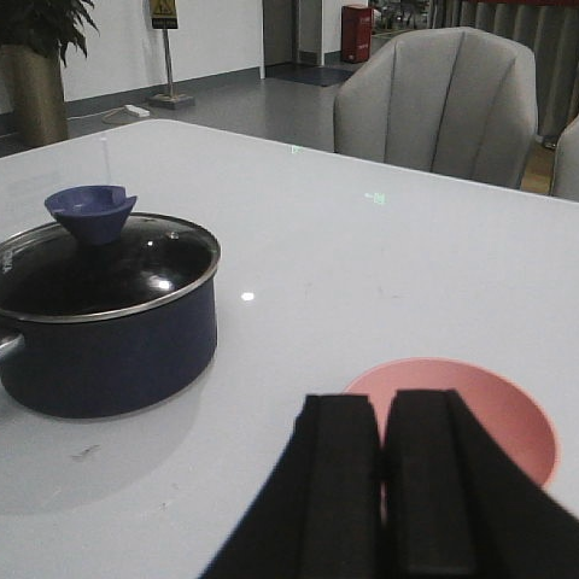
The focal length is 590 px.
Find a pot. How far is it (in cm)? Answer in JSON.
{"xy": [101, 310], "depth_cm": 38.6}
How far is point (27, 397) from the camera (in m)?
0.421
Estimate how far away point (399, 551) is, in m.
0.076
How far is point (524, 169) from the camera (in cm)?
126.6
